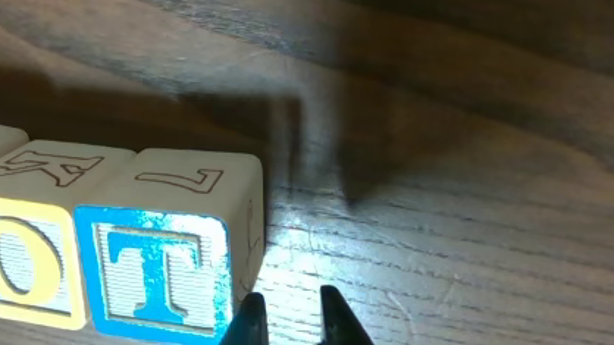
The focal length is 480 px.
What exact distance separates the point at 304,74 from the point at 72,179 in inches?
2.08

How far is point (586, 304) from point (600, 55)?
5.8 centimetres

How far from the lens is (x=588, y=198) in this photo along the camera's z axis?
4.15 inches

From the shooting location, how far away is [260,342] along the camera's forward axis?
0.245 feet

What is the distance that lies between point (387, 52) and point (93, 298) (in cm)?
7.7

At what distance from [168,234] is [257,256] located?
0.030 m

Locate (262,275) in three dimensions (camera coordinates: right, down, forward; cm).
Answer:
(-1.2, 2.6, 12.3)

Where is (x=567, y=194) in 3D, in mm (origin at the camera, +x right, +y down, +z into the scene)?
(56, 5, 105)

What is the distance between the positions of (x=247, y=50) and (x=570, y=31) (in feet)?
0.209

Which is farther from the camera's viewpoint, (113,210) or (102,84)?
(102,84)

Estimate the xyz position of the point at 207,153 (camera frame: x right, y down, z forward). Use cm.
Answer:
(-2.3, -0.4, 10.9)

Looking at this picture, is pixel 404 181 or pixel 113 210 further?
pixel 404 181

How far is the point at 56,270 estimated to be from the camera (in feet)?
0.299

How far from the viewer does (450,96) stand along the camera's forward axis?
0.328 ft

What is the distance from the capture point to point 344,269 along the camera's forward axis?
0.119 m

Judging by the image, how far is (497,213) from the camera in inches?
4.29

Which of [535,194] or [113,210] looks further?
[535,194]

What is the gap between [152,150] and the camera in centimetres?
11.0

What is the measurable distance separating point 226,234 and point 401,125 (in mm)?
44

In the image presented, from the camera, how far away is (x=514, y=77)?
0.097 meters

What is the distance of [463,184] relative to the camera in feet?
0.351
